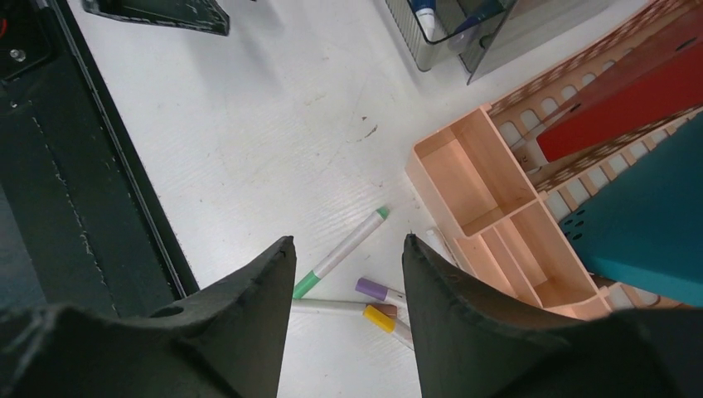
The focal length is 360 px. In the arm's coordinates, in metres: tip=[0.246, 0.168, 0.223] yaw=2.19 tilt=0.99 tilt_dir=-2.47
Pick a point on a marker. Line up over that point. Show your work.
Marker: pixel (374, 220)
Spot straight below the gripper: (368, 242)
Error right in the picture ~ 0.006 m
Error up in the picture ~ 0.022 m
Picture right, in the arm's axes = (cos(yaw), sin(yaw)) = (cos(2.19), sin(2.19)) = (-0.580, 0.814)
Picture up, in the arm's axes = (-sin(yaw), cos(yaw)) = (-0.814, -0.580)
Move = error right * picture right + error up * picture up = 0.006 * (-0.580, 0.814) + 0.022 * (-0.814, -0.580) = (-0.021, -0.008) m
New position = tip + move = (0.246, 0.168) + (-0.021, -0.008) = (0.225, 0.160) m
Distance to move = sqrt((-0.021)**2 + (-0.008)**2) = 0.022 m
Lined up to begin with (within 0.02 m)? 0.022 >= 0.02, so no
